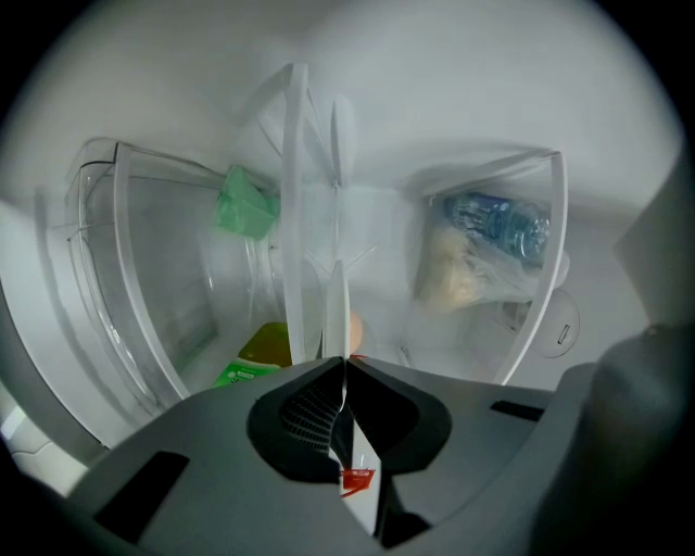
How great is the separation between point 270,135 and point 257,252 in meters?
0.26

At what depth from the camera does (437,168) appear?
0.17 meters

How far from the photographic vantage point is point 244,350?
0.27 metres

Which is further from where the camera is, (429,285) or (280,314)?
(280,314)

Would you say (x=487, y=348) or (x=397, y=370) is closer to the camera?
(x=397, y=370)

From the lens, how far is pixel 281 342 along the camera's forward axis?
0.30 metres

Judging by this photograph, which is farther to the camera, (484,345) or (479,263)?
(484,345)

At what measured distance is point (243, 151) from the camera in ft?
0.46

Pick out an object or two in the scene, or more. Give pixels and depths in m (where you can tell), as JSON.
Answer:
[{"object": "bagged water bottle", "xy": [478, 244]}, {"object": "green pack", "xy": [248, 203], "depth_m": 0.218}, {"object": "egg", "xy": [354, 328]}, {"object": "plate", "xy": [336, 304]}]

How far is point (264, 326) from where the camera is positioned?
0.35 m

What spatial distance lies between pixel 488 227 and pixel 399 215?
184mm

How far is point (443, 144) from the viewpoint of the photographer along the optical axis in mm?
114

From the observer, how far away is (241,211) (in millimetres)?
217

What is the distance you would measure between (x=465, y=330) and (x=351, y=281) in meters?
0.36

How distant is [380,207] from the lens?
1.046 ft

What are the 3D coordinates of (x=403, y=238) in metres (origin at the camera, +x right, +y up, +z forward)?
(0.128, 0.086, 0.338)

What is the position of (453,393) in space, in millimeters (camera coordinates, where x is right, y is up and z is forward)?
(47, -50, 54)

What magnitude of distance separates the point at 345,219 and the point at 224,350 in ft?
1.36
